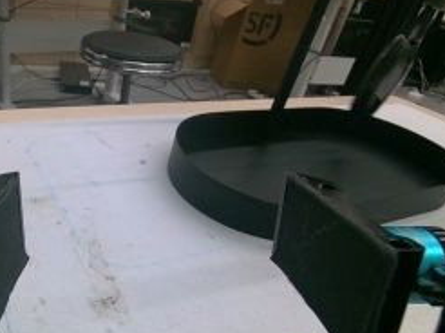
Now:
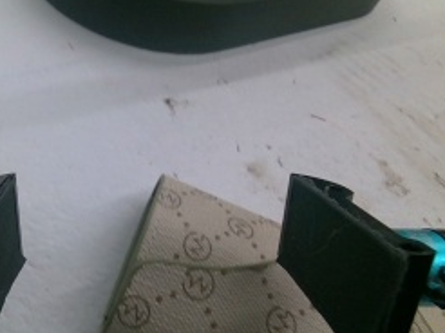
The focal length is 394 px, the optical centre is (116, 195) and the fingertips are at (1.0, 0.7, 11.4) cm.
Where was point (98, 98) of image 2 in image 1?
[239, 276]
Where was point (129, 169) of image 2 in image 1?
out of view
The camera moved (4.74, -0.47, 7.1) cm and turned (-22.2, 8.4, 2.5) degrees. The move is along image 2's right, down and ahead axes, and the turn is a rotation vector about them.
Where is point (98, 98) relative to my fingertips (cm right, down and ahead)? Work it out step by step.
In image 1: (239, 276)
Lens distortion: small
Without the rotation = (239, 276) rotated by (22.2, -8.4, -2.5) degrees = (177, 117)
Disparity in x = 177 − 98 = 79 px
Pixels from centre = 177 − 116 = 61 px
Depth = (focal length × move right − pixels from centre × move ahead) / disparity = (394 × 4.74 − 61 × 7.1) / 79 = (1867.56 − 433.1) / 79 = 1434.46 / 79 = 18.2 cm
Right of the camera = (x − centre x) × depth / focal length = (98 − 116) × 18.2 / 394 = -0.8 cm
Down from the camera = (y − centre y) × depth / focal length = (98 − 195) × 18.2 / 394 = -4.5 cm
Offset = (right, down, depth) − fingertips = (-0.8, -4.5, 18.2) − (1.0, 0.7, 11.4) = (-1.8, -5.2, 6.8) cm
Between the fingers? no
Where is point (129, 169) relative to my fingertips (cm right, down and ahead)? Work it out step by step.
In image 1: out of view, so can't triangulate
Depth ≈ 16.2 cm
Right of the camera = (x − centre x) × depth / focal length = (129 − 116) × 16.2 / 394 = 0.5 cm
Down from the camera = (y − centre y) × depth / focal length = (169 − 195) × 16.2 / 394 = -1.1 cm
Offset = (right, down, depth) − fingertips = (0.5, -1.1, 16.2) − (1.0, 0.7, 11.4) = (-0.5, -1.8, 4.8) cm
Between the fingers? no
